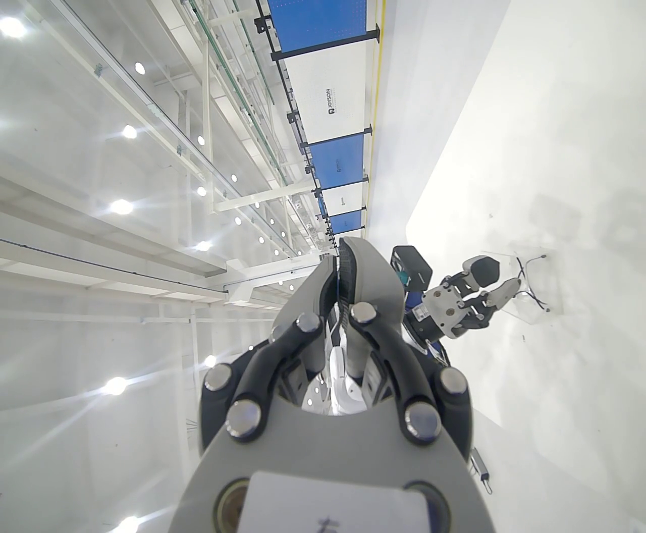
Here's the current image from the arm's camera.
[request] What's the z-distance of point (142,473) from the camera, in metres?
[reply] 3.212 metres
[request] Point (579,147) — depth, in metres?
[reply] 0.229 metres
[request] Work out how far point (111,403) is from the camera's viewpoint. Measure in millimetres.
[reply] 3105 millimetres
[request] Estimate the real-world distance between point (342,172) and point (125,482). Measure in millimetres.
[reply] 6064 millimetres
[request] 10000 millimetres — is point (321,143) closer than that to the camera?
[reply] yes
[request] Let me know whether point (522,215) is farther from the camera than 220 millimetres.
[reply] yes
